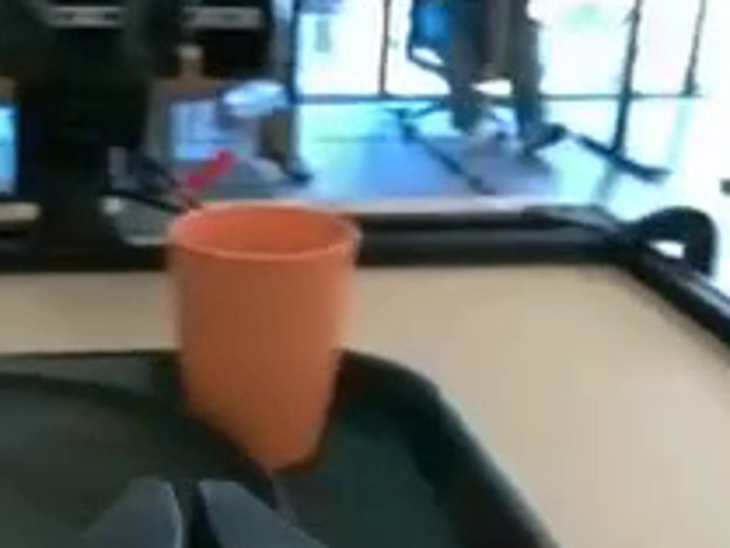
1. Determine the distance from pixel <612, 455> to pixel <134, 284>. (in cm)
32.5 cm.
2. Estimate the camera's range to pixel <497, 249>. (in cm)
81.8 cm.
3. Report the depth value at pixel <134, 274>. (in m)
0.746 m.
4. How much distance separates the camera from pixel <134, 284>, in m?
0.733 m.
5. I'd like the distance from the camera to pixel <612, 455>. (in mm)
552 mm.
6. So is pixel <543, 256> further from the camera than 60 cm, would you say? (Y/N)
Y.
